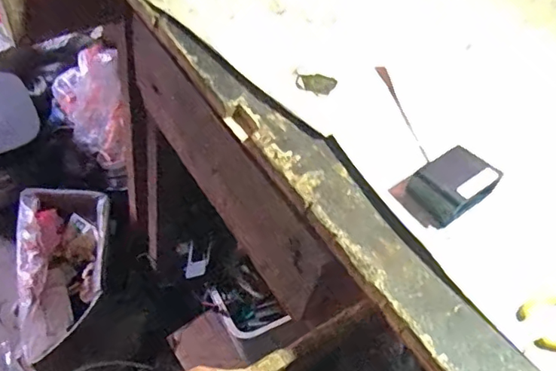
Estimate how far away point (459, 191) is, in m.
0.38
